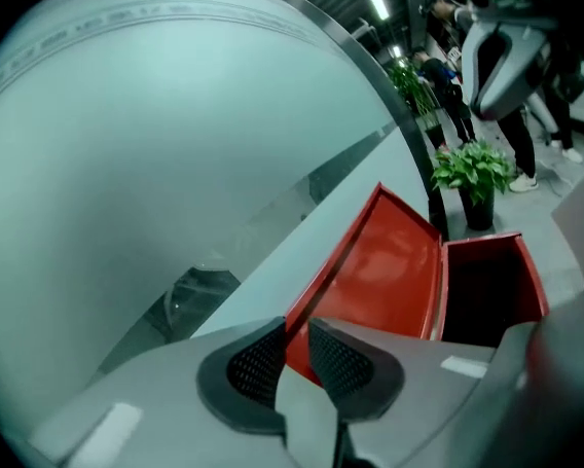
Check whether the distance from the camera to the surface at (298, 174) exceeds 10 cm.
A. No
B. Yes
B
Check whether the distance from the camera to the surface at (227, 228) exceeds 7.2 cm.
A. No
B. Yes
B
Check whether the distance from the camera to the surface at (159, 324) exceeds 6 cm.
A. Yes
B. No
A
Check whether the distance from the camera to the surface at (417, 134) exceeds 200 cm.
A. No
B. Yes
A
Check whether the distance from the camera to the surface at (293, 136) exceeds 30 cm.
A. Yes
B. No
B
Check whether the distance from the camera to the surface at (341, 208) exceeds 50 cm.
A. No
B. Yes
A
